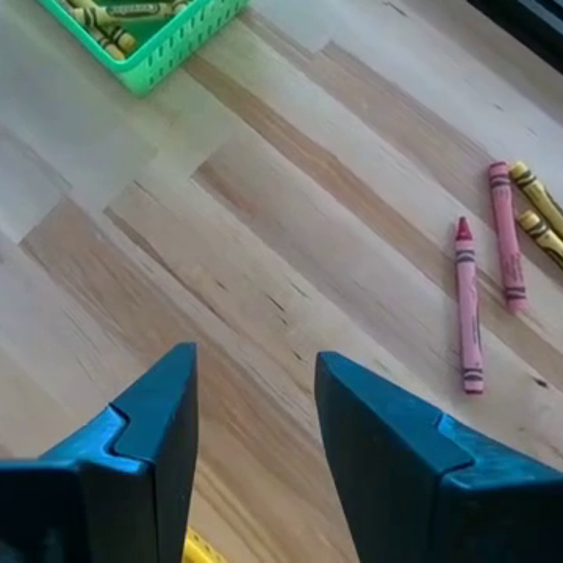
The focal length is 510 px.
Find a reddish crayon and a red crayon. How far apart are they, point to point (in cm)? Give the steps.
Reddish crayon: at (513, 282), depth: about 26.1 cm
Red crayon: at (471, 357), depth: about 25.7 cm
Gap across the image: about 4.5 cm
Depth gap = 26.1 - 25.7 = 0.4 cm
Total distance = sqrt(gap across the image^2 + depth gap^2) = sqrt(4.5^2 + 0.4^2) = 4.5 cm
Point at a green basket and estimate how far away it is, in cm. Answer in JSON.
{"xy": [169, 39], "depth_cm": 24.3}
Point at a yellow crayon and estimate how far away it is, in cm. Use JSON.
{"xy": [523, 179], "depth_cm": 26.9}
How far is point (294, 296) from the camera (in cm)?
26.8
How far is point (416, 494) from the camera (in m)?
0.07
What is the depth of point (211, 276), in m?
0.27
